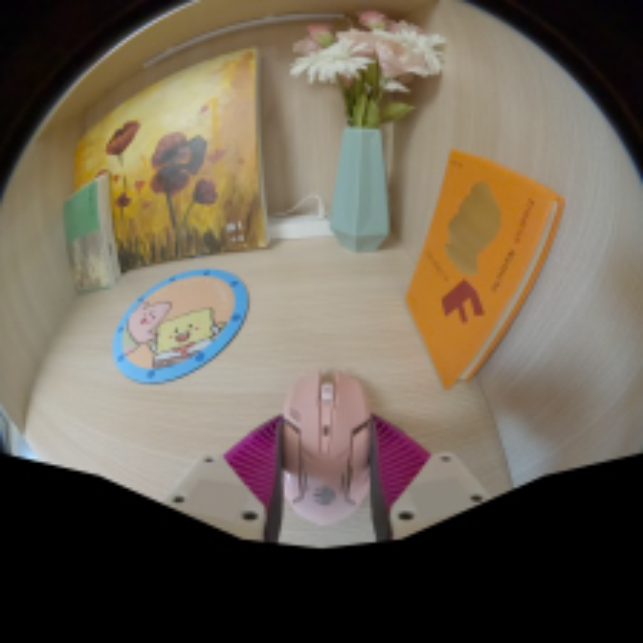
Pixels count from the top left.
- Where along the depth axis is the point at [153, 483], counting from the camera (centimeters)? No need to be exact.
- 14 centimeters
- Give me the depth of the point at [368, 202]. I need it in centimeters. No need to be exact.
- 32 centimeters
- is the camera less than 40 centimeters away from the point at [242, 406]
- yes
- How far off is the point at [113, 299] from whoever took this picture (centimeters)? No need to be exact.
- 34 centimeters
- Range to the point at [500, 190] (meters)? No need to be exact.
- 0.12 meters
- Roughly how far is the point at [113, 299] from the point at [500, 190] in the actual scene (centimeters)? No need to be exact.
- 55 centimeters
